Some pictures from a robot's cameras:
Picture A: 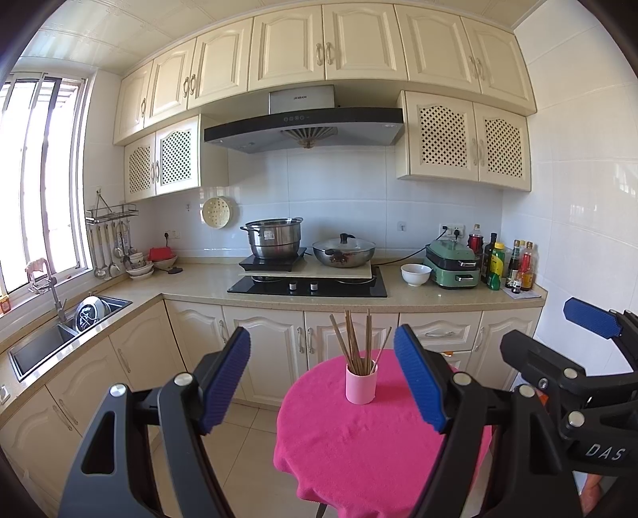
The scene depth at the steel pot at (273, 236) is 114.5 centimetres.
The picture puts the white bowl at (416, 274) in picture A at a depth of 107.8 centimetres.
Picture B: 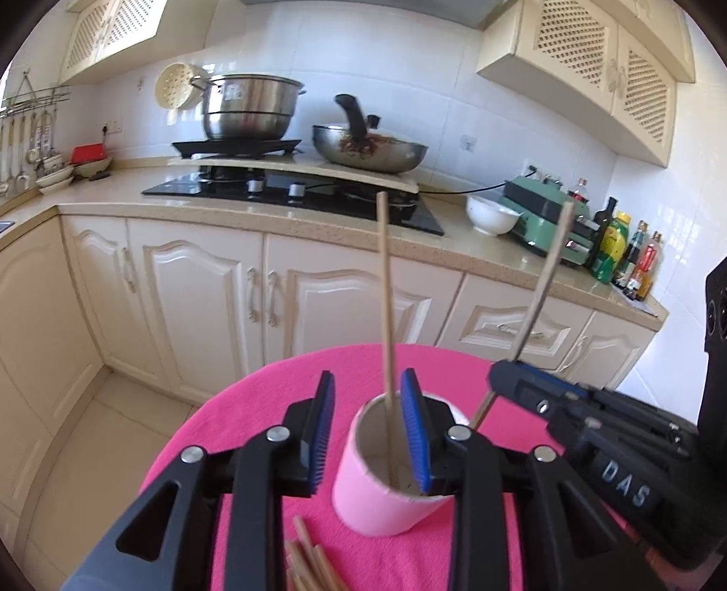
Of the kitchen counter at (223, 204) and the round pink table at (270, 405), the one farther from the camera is the kitchen counter.
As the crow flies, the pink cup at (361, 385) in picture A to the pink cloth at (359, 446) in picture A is 15.7 centimetres.
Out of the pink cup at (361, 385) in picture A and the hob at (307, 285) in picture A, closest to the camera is the pink cup.
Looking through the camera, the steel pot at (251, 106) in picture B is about 56.4 centimetres away.
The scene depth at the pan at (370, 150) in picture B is 58.5 centimetres.
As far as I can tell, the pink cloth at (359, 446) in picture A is 44.0 centimetres from the camera.
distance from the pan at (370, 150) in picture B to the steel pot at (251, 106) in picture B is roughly 33.0 centimetres
